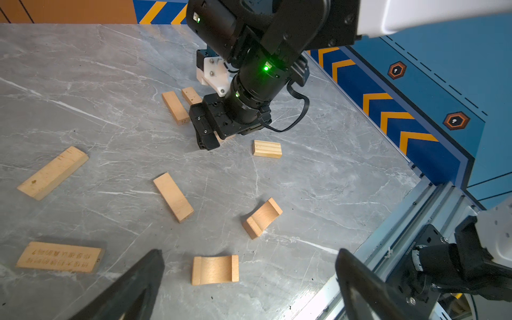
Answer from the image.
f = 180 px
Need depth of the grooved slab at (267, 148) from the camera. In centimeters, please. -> approximately 37.3 cm
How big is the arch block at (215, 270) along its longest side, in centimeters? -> approximately 5.9 cm
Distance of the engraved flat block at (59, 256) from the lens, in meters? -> approximately 0.210 m
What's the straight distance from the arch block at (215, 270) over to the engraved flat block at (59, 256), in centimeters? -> approximately 18.2 cm
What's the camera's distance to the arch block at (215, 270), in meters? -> approximately 0.247 m
